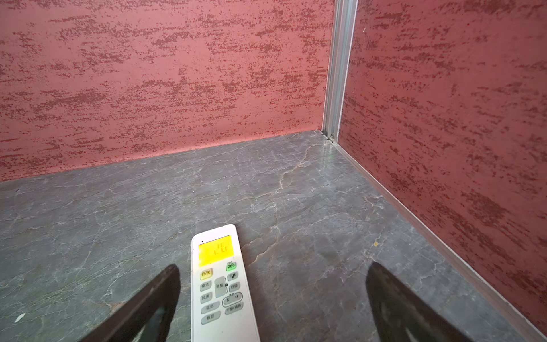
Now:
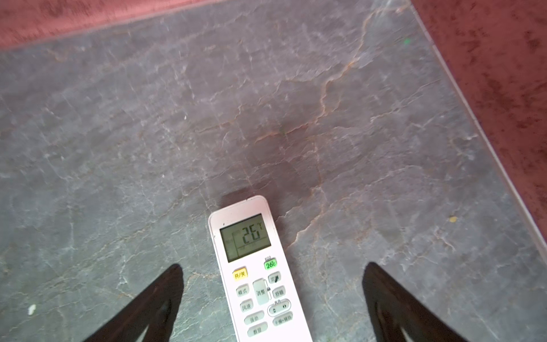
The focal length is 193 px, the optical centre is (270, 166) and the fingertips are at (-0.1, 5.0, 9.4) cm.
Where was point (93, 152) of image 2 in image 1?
[127, 209]
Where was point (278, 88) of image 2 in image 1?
[254, 176]
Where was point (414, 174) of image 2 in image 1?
[343, 217]
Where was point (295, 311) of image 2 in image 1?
[246, 303]
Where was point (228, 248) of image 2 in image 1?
[201, 257]
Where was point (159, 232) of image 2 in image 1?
[152, 256]
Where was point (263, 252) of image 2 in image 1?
[227, 259]
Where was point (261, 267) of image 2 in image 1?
[224, 269]
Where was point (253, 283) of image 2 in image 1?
[215, 280]
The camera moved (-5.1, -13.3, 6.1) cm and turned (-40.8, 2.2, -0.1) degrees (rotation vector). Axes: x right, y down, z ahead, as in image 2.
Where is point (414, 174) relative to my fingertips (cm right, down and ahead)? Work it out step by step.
Match in image 1: (343, 217)
Lens distortion: small
With the camera's turn undone = (343, 217) rotated by (40.8, -2.2, 0.1) degrees = (340, 72)
Parallax in y = 72 - 174 = -102 px
Pixels from centre = 72 - 166 = -94 px
Depth = (focal length * move down - pixels from centre * move ahead) / parallax = (193 * (-13.3) - (-94) * 6.1) / (-102) = (-2566.9 - (-573.4)) / (-102) = -1993.5 / (-102) = 19.5 cm
Right of the camera = (x - centre x) * depth / focal length = (414 - 270) * 19.5 / 193 = 14.5 cm
Down from the camera = (y - centre y) * depth / focal length = (174 - 166) * 19.5 / 193 = 0.8 cm
Offset = (right, down, depth) - fingertips = (14.5, 0.8, 19.5) - (-0.1, 5.0, 9.4) = (14.6, -4.2, 10.1) cm
If I closed now, would that point be between the fingertips? no
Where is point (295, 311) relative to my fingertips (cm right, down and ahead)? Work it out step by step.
Match in image 1: (246, 303)
Lens distortion: small
With the camera's turn undone = (246, 303) rotated by (40.8, -2.2, 0.1) degrees = (243, 148)
Parallax in y = 148 - 311 = -163 px
Pixels from centre = 148 - 166 = -18 px
Depth = (focal length * move down - pixels from centre * move ahead) / parallax = (193 * (-13.3) - (-18) * 6.1) / (-163) = (-2566.9 - (-109.8)) / (-163) = -2457.1 / (-163) = 15.1 cm
Right of the camera: about 2.0 cm
Down from the camera: about 10.7 cm
Offset = (right, down, depth) - fingertips = (2.0, 10.7, 15.1) - (-0.1, 5.0, 9.4) = (2.1, 5.7, 5.7) cm
If I closed now, would that point be between the fingertips? no
